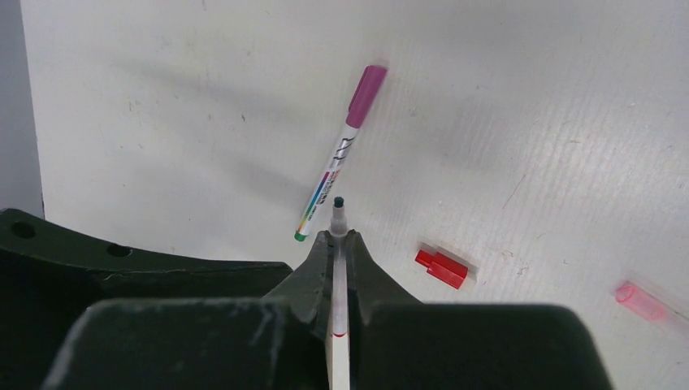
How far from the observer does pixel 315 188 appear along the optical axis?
254 mm

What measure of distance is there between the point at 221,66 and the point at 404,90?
14.7 cm

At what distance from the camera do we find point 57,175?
40.0 cm

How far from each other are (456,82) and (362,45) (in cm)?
6.4

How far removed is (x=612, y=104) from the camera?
0.180m

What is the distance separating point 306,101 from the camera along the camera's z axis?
0.818 ft

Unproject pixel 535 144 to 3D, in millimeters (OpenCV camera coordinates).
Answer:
(108, -31, 199)

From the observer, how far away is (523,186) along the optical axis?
8.12 inches

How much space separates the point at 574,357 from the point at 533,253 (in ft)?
0.675

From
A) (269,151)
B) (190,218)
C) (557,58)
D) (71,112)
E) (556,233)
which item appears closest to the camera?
(557,58)

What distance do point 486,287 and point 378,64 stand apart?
161mm

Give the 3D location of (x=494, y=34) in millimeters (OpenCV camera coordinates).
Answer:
(83, -91, 194)

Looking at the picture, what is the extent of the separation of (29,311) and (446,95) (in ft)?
0.728

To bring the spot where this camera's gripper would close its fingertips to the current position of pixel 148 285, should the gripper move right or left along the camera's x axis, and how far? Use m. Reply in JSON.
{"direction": "left", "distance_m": 0.083}

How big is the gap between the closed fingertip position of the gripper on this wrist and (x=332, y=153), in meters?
0.104

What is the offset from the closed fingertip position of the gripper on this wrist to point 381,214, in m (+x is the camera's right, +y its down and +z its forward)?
(0.027, -0.007, 0.098)

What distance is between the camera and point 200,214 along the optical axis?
0.320 meters

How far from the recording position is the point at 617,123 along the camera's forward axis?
181mm

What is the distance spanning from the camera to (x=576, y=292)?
0.208 meters

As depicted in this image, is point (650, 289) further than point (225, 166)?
No

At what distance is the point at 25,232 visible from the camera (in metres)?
0.133

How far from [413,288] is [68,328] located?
19.6cm

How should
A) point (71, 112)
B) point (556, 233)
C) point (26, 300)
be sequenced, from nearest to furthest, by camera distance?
point (26, 300) → point (556, 233) → point (71, 112)

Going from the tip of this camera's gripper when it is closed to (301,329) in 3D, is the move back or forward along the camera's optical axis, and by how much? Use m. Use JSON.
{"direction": "back", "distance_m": 0.105}

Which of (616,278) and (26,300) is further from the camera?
(616,278)

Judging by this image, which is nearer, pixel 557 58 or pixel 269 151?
pixel 557 58

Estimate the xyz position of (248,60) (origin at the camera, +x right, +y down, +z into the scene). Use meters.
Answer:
(-0.072, -0.103, 0.260)
